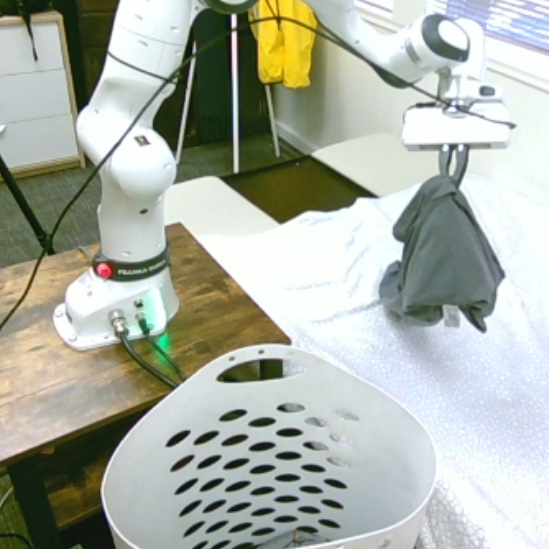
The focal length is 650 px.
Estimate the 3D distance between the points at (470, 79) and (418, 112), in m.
0.114
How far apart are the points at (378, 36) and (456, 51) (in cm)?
15.9
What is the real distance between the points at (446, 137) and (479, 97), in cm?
9.1
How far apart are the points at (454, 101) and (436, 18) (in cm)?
14.8
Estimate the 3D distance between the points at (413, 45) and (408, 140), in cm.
17.2
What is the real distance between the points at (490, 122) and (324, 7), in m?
0.353
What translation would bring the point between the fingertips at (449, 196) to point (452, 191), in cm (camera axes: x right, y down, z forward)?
0.4, -0.8, -1.2
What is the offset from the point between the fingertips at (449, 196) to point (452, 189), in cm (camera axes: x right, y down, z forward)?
0.4, -1.1, -1.1
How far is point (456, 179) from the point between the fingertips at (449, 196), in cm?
3.2
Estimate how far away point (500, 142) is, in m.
1.153
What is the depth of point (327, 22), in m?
1.125
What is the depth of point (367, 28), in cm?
120.4
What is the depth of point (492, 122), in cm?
116.1
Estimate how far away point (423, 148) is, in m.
1.230
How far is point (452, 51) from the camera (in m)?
1.155
